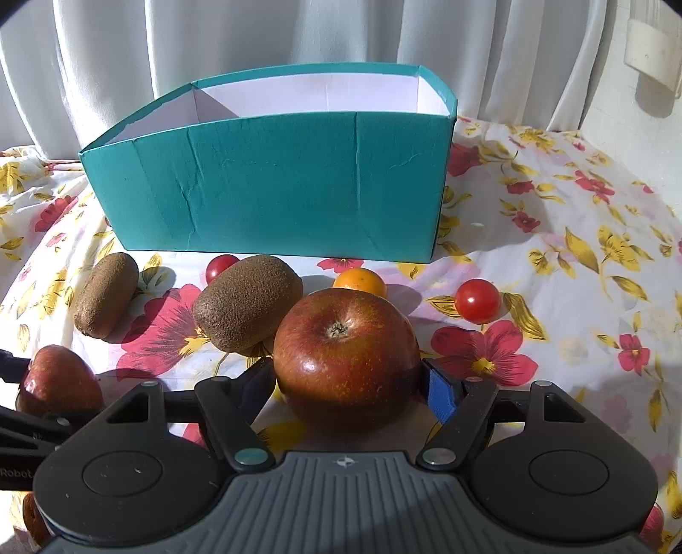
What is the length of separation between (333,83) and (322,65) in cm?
2.5

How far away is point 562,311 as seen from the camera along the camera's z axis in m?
0.19

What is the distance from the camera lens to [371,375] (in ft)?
0.35

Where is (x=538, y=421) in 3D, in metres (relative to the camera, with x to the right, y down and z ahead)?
(0.047, 0.033, 0.062)

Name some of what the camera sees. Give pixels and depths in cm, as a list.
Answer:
- flowered cloth (575, 238): 24.6 cm
- box (273, 187): 18.8 cm

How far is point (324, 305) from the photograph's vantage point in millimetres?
120

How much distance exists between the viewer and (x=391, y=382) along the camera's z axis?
109 millimetres

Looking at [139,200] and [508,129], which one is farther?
[508,129]

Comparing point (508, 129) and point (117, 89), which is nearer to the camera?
point (117, 89)

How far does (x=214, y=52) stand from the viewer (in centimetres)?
31.7

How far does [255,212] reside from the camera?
20.4cm

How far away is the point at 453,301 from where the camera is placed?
20.3 centimetres

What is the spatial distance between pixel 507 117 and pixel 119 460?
0.61 m

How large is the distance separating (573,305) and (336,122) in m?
0.21

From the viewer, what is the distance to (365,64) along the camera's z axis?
0.934ft

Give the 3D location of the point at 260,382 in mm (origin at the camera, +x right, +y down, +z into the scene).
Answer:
(-31, 35, 112)

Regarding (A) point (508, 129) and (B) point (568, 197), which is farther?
(A) point (508, 129)

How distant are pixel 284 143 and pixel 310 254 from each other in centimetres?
8.8
